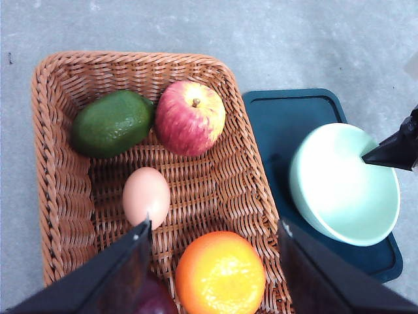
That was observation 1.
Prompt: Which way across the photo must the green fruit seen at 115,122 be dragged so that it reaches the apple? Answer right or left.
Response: right

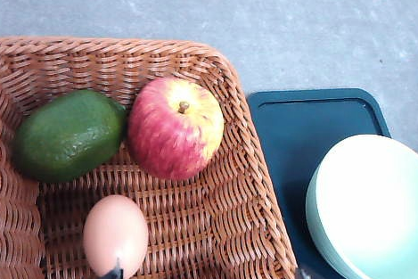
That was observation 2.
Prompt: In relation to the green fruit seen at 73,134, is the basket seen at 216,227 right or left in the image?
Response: right

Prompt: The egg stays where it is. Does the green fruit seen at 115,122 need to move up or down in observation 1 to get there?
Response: down

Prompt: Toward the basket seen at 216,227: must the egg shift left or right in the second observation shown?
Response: right

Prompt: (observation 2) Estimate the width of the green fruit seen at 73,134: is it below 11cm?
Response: yes

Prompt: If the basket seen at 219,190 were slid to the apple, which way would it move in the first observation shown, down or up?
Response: up

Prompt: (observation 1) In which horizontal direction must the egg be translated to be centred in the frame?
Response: right

